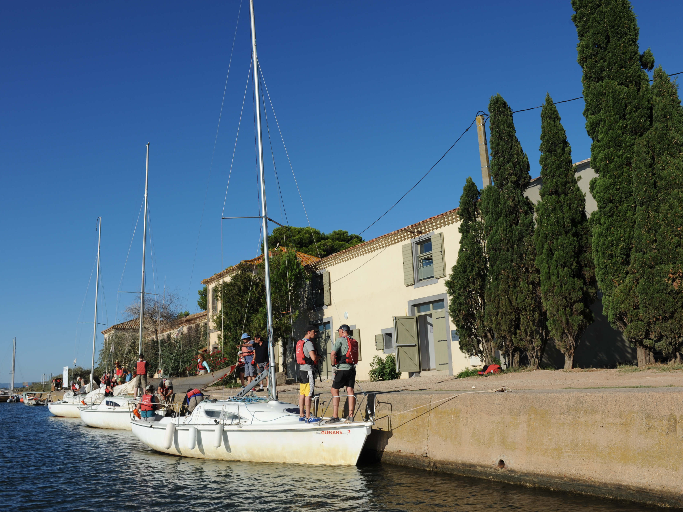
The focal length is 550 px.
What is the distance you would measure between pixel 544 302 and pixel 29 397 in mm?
50999

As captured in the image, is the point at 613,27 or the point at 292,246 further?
the point at 292,246

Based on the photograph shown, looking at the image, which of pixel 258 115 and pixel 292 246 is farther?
pixel 292 246

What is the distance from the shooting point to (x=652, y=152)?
12.3m

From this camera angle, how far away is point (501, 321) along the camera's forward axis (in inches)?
596

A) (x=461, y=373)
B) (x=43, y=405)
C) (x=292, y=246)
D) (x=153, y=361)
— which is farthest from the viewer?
(x=43, y=405)

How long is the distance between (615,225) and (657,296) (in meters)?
1.88

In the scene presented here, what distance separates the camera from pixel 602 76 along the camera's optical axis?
13.5 m

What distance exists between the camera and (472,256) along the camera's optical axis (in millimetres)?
16233

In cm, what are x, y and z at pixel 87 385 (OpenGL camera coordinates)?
(-1353, -694, -2964)

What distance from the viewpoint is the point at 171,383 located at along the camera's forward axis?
1731 centimetres

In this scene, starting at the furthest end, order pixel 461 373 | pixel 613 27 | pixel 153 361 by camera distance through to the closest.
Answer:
pixel 153 361 → pixel 461 373 → pixel 613 27

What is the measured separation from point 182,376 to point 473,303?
23.2 meters

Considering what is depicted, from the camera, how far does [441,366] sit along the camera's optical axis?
735 inches

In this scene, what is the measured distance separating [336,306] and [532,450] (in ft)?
52.3

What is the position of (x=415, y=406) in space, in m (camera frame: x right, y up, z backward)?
(1.42, -2.89, -10.58)

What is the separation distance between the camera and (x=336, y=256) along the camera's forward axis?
24.1 metres

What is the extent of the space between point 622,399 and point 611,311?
17.8ft

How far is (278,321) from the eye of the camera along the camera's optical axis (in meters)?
24.0

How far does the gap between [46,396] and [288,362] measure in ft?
107

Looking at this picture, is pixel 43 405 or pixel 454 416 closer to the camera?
pixel 454 416

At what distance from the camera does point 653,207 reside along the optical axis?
1198cm

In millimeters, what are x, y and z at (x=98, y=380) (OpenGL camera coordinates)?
(-19140, -9805, -43678)
